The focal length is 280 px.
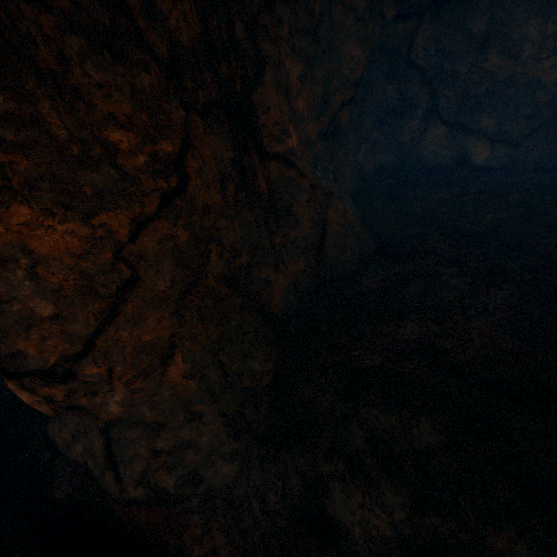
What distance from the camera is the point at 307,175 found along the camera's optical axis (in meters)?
4.04

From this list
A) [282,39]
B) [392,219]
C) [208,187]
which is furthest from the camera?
[392,219]

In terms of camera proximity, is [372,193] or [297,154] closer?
[297,154]

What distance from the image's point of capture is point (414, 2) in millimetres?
5566

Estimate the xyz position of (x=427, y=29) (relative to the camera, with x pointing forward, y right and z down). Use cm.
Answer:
(616, 330, -551)

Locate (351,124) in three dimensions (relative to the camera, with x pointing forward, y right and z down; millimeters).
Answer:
(6801, 1775, -3772)

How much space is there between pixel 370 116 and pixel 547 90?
3.77m

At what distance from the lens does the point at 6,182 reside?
1.49 meters

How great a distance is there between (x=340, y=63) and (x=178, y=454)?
6.55 m

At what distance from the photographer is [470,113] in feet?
23.1

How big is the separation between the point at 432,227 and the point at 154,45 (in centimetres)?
479

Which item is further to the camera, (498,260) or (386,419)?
(498,260)

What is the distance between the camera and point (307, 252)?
4.10m

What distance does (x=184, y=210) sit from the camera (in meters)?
2.26

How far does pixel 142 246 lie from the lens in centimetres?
202

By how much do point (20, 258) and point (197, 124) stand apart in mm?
1575

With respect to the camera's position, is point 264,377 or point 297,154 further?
point 297,154

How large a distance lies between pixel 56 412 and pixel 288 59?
465 cm

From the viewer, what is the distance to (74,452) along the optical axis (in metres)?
2.46

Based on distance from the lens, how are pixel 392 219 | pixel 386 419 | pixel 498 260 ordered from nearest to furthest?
pixel 386 419
pixel 498 260
pixel 392 219

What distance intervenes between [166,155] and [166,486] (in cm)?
252

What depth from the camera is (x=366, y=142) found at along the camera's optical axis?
26.2 ft

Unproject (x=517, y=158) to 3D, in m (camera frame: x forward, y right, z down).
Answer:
(6.61, 5.67, -2.84)
